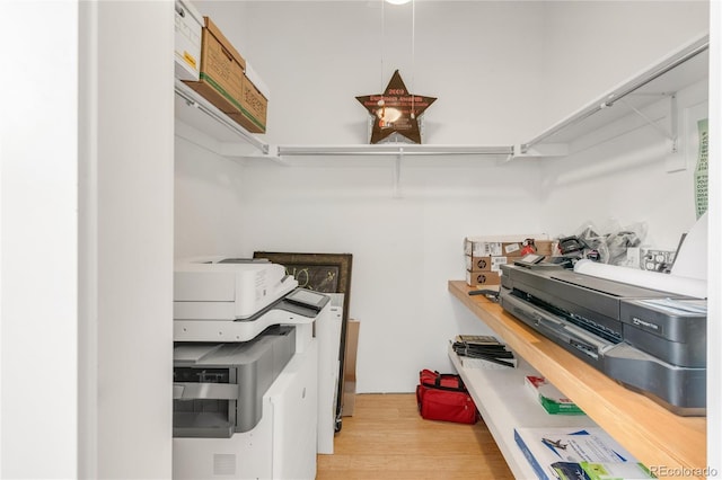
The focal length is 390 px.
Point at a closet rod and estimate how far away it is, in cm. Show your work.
Pixel: (393, 150)
Endpoints: (280, 150), (512, 150)
Apparent size = 512 − 280 = 232 px
True size ≈ 115.8 cm
Depth = focal length × true size ÷ apparent size = 390 × 115.8 ÷ 232 = 194.7 cm
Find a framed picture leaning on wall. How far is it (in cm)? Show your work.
Pixel: (320, 283)
Endpoints: (309, 254), (339, 429)
Apparent size = √((339 − 309)² + (429 − 254)²) = 178 px
True size ≈ 98.2 cm
Depth = focal length × true size ÷ apparent size = 390 × 98.2 ÷ 178 = 215.2 cm
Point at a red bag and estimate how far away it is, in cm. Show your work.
Pixel: (445, 398)
Endpoints: (419, 380), (475, 419)
Apparent size = √((475 − 419)² + (419 − 380)²) = 68 px
True size ≈ 34.2 cm
Depth = focal length × true size ÷ apparent size = 390 × 34.2 ÷ 68 = 196.1 cm
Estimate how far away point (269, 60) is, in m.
2.221
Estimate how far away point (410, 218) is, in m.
2.223
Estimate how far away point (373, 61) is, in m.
2.218
